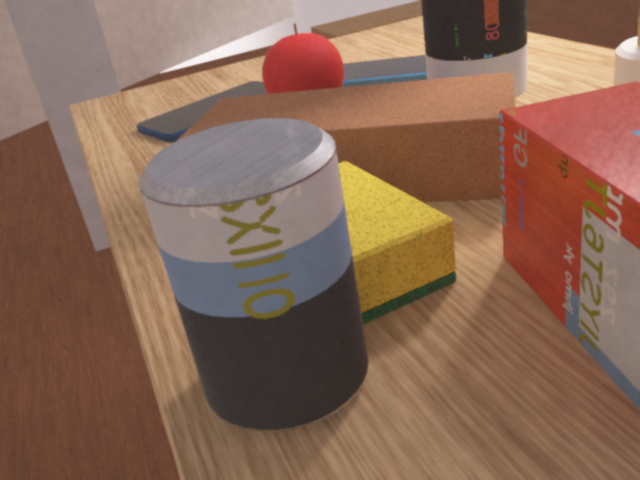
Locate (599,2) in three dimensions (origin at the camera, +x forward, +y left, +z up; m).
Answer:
(4.496, -1.884, 1.601)

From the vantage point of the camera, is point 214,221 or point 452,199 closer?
point 214,221

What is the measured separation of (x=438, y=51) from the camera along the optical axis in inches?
22.38

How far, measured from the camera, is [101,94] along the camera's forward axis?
2.16m

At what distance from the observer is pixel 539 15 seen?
443.9 centimetres

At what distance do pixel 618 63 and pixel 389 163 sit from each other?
24.6cm

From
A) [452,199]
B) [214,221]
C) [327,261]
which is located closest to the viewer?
[214,221]

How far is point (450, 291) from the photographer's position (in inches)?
13.33

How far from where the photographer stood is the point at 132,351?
5.918ft

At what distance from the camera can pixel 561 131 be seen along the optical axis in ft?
0.93

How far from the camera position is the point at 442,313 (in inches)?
12.73

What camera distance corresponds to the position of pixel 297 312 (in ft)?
0.79

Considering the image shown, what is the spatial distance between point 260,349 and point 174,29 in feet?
16.02

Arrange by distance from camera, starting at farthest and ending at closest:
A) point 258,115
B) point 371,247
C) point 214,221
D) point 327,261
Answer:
point 258,115
point 371,247
point 327,261
point 214,221

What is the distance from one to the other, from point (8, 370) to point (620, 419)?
1861 millimetres

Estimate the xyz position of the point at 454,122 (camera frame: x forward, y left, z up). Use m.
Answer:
(0.399, -0.080, 0.070)

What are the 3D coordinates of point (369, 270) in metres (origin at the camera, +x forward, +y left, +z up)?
(0.313, -0.023, -0.014)

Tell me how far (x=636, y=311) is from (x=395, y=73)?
477mm

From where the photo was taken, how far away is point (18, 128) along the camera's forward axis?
3914 mm

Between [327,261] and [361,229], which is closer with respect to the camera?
[327,261]

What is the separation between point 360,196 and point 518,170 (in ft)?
0.29

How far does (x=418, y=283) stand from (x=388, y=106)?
0.16 meters

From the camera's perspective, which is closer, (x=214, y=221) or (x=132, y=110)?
(x=214, y=221)
